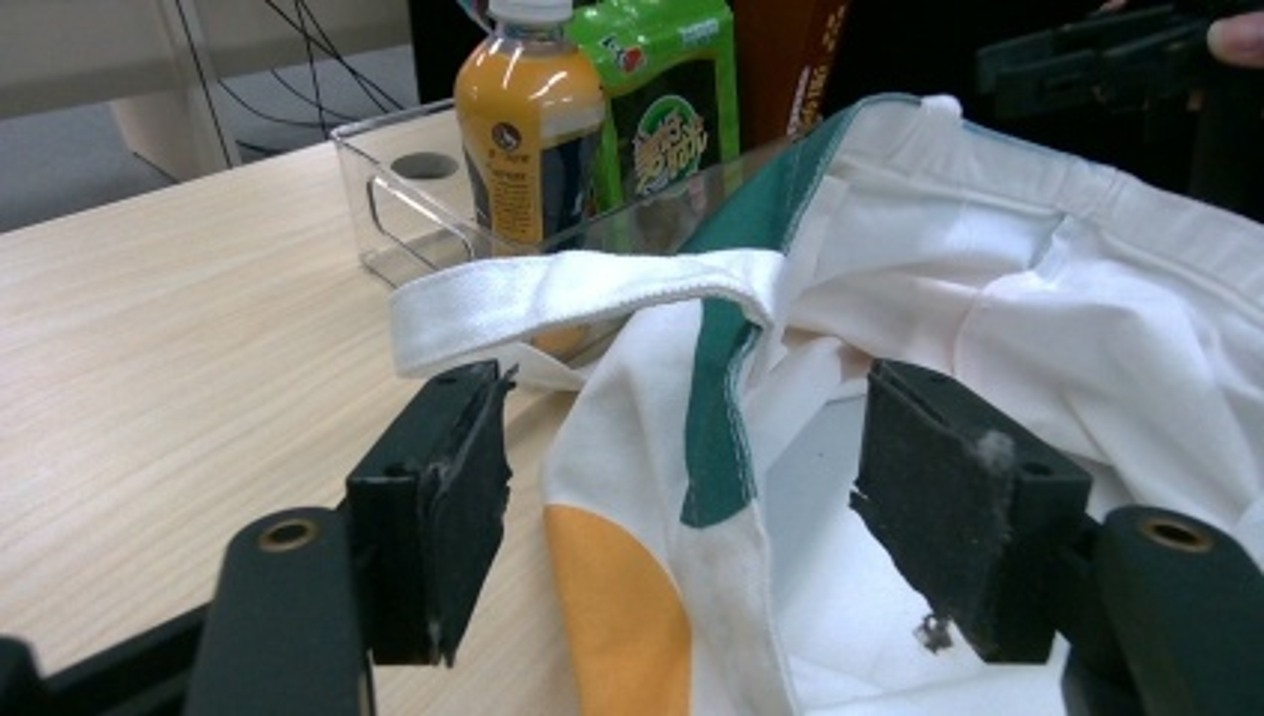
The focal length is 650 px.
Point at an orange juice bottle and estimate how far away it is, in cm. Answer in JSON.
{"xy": [529, 96], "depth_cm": 23.6}
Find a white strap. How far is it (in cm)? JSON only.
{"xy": [493, 302], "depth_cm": 11.8}
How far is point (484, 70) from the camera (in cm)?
24.0
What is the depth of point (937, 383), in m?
0.09
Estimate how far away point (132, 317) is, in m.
0.32
